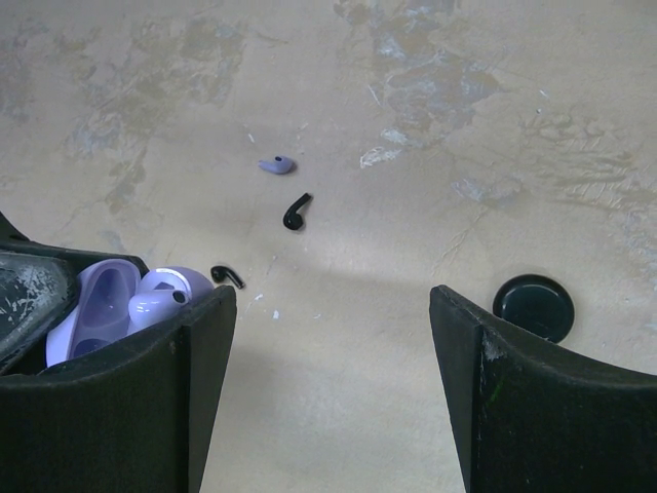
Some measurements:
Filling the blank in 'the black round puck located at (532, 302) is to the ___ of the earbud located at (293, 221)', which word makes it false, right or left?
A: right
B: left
B

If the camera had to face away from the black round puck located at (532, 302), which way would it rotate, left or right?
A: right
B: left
B

